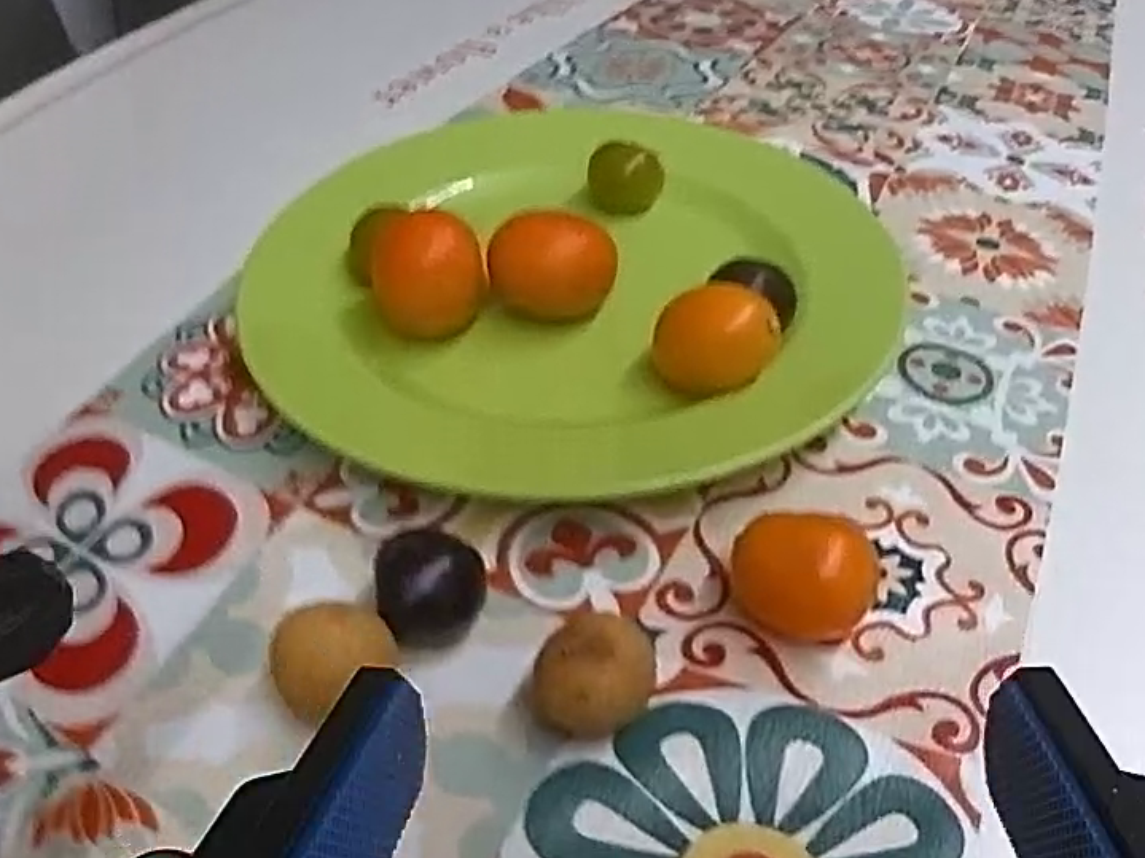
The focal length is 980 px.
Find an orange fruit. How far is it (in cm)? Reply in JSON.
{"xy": [553, 263], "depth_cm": 29.5}
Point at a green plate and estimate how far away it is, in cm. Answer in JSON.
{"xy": [545, 414], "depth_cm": 28.0}
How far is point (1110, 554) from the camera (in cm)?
26.2
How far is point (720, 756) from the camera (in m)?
0.21
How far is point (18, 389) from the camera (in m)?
0.28
